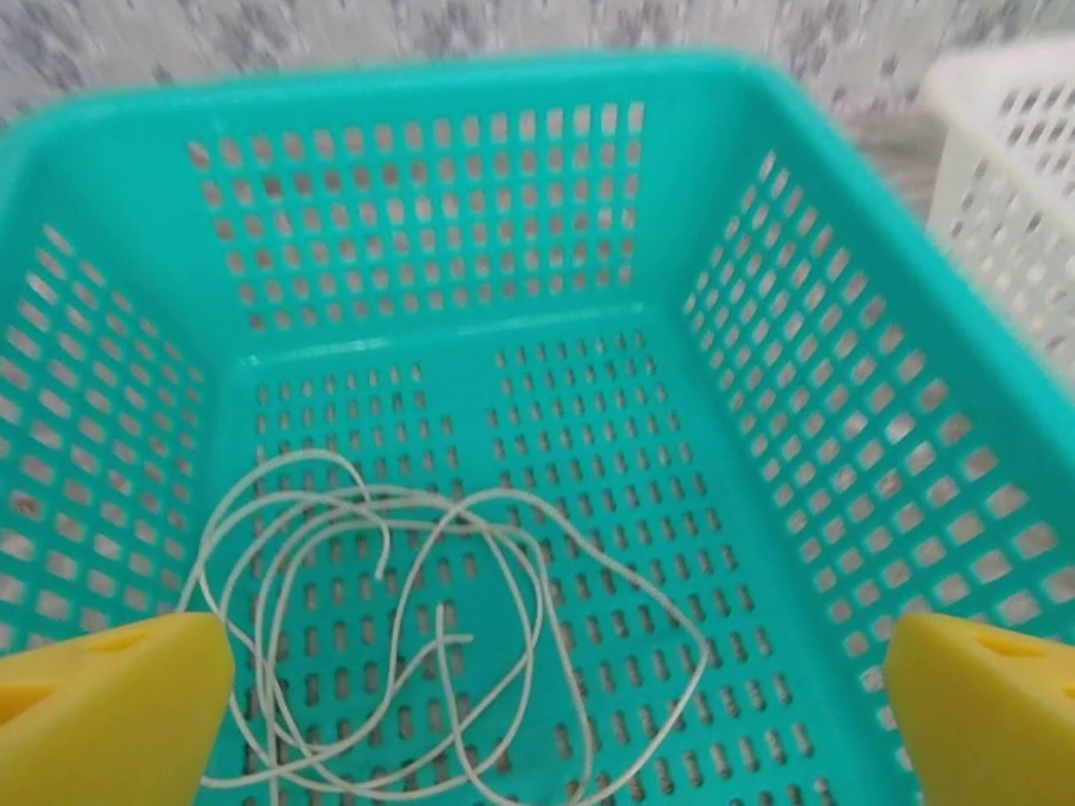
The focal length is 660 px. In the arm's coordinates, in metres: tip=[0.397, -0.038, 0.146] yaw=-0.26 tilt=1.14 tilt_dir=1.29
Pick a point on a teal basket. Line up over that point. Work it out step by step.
Teal basket: pixel (613, 286)
Spot straight below the gripper: (539, 798)
Error right in the image ≈ 0.032 m
Error up in the image ≈ 0.203 m
Image right, in the arm's axes = (cos(yaw), sin(yaw)) = (cos(-0.26), sin(-0.26)) = (0.966, -0.257)
Image up, in the arm's axes = (-sin(yaw), cos(yaw)) = (0.257, 0.966)
Move = error right × image right + error up × image up = 0.032 × (0.966, -0.257) + 0.203 × (0.257, 0.966) = (0.083, 0.188) m
Goal = tip + move = (0.397, -0.038) + (0.083, 0.188) = (0.480, 0.150) m
Distance to move = √(0.083² + 0.188²) = 0.206 m
Lined up before moving (within 0.02 m)? 0.206 ≥ 0.02, so no
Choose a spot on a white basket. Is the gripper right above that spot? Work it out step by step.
White basket: pixel (1001, 214)
Spot straight below the gripper: (539, 798)
Error right in the image ≈ 0.155 m
Error up in the image ≈ 0.161 m
Image right, in the arm's axes = (cos(yaw), sin(yaw)) = (cos(-0.26), sin(-0.26)) = (0.966, -0.257)
Image up, in the arm's axes = (-sin(yaw), cos(yaw)) = (0.257, 0.966)
Move = error right × image right + error up × image up = 0.155 × (0.966, -0.257) + 0.161 × (0.257, 0.966) = (0.191, 0.116) m
Goal = tip + move = (0.397, -0.038) + (0.191, 0.116) = (0.588, 0.078) m
Distance to move = √(0.191² + 0.116²) = 0.223 m
Lined up (within 0.02 m)? 0.223 ≥ 0.02, so no
